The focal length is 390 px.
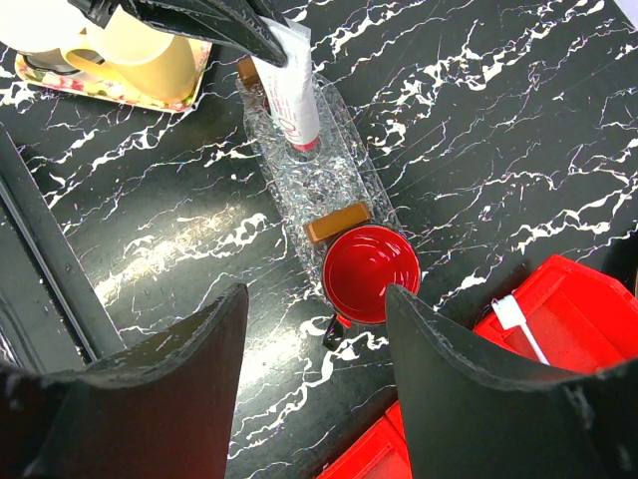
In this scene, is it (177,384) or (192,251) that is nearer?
(177,384)

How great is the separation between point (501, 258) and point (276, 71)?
328mm

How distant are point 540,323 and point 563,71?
300 mm

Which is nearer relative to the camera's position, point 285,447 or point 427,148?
point 285,447

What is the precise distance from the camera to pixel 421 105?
1.492 feet

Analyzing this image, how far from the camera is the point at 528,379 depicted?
0.060 meters

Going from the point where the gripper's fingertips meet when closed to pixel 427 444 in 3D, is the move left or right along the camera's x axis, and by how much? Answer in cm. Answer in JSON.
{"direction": "right", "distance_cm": 2.7}

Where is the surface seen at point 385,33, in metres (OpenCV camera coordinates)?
(0.075, -0.252, 0.465)

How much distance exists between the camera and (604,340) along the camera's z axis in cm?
42.0

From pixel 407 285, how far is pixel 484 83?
27.6 centimetres

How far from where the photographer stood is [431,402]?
0.090 meters

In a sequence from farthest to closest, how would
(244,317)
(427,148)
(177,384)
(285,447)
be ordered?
1. (427,148)
2. (285,447)
3. (244,317)
4. (177,384)

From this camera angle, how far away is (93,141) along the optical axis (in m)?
0.447

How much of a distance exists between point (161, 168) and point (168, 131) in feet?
0.146

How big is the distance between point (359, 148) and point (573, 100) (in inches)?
10.33

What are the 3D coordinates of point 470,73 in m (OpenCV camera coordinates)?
(0.175, -0.202, 0.460)

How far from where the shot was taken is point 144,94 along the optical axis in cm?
42.5

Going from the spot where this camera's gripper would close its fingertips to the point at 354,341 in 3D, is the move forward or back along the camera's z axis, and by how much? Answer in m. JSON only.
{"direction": "forward", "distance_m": 0.272}

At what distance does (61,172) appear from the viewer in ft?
1.452

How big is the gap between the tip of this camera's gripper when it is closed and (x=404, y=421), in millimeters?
54

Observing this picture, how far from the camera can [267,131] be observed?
0.378 meters

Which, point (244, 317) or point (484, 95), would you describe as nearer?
point (244, 317)

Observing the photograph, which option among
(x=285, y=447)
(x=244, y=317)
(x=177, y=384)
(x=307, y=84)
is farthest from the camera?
(x=285, y=447)

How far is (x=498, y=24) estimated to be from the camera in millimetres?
468

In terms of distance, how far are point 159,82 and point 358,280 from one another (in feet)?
0.916

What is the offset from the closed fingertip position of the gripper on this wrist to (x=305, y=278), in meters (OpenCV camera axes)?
(-0.017, 0.019, 0.280)

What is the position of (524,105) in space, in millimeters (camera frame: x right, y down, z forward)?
(238, -163, 455)
